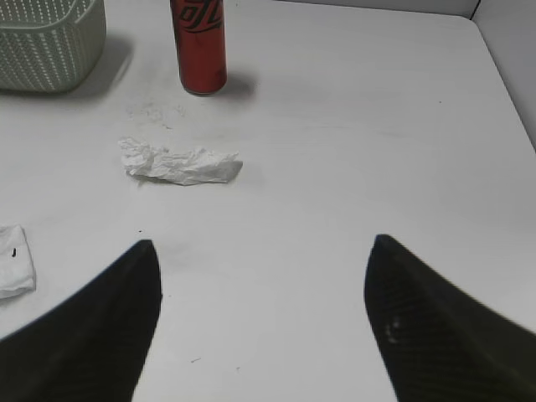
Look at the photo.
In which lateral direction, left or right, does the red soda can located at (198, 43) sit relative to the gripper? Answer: left
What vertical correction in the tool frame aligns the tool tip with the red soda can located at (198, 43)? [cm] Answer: up by 3.0
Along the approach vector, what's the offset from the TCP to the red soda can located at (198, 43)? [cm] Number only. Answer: 34.9
